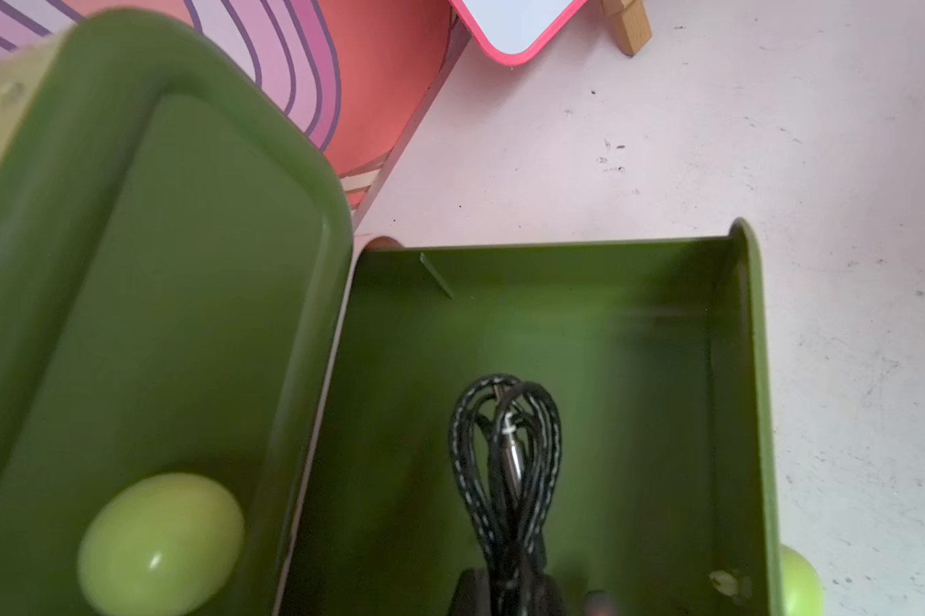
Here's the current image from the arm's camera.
On which side of the wooden easel at x=627, y=7, left or right as the camera sees it, should a brace go so it doesn't tip when the gripper pulls it sideways?
left
In an image editor, if I drag the gripper horizontally until it overlaps the wooden easel at x=627, y=7, which direction, left or right, do I drag?
right
